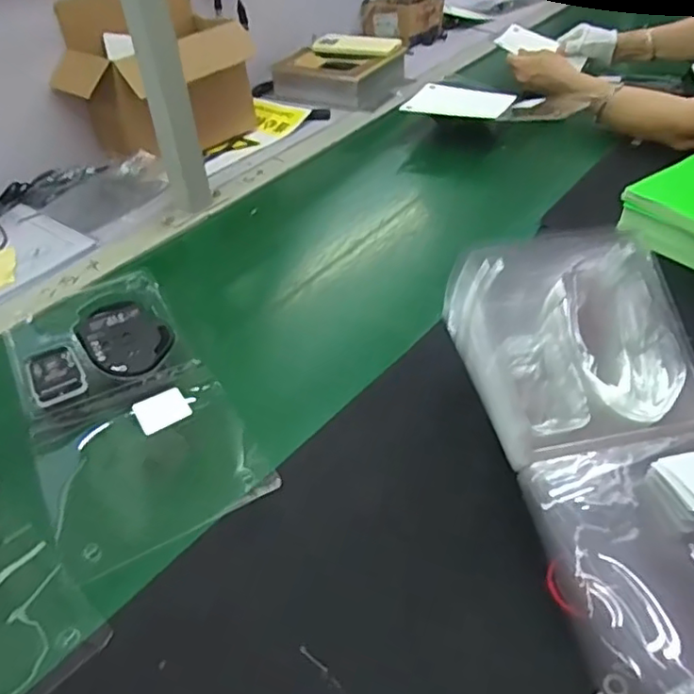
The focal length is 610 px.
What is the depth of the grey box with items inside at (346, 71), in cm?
108.1
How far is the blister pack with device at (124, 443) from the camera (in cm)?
53.5
